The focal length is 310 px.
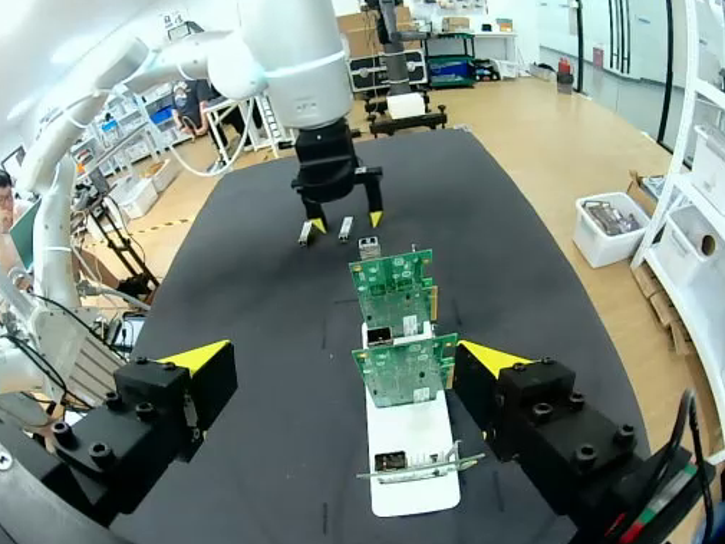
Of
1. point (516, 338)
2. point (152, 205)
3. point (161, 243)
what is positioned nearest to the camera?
point (516, 338)

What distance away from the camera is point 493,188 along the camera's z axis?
499 millimetres

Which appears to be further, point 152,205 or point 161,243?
point 152,205

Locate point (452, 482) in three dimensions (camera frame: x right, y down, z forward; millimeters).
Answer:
(83, 197, 220)

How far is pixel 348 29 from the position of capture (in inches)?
90.09

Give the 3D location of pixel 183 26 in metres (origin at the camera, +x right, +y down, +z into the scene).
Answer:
(-2.211, -2.933, 2.277)

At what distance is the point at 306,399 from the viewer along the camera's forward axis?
0.312 meters

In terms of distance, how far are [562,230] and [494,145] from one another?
95.4cm

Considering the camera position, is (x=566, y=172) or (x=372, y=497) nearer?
(x=372, y=497)

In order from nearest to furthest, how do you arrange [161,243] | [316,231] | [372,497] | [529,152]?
[372,497], [316,231], [529,152], [161,243]

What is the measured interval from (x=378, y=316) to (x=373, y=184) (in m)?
0.225

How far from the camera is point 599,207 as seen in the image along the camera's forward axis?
1.132 m

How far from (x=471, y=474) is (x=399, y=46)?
2323 millimetres

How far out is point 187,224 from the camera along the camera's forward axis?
209.1 cm

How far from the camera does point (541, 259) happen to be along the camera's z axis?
14.84 inches

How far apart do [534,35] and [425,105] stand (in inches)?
104.17

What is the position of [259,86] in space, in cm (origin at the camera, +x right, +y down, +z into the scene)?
(-12.5, -22.0, 29.9)

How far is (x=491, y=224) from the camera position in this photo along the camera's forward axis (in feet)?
1.451

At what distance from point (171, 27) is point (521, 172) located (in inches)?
168.29

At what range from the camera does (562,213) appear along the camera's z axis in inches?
55.25

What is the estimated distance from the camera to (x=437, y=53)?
268.2 centimetres

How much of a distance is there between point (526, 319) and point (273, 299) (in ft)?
1.107

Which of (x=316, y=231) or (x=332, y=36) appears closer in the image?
(x=332, y=36)
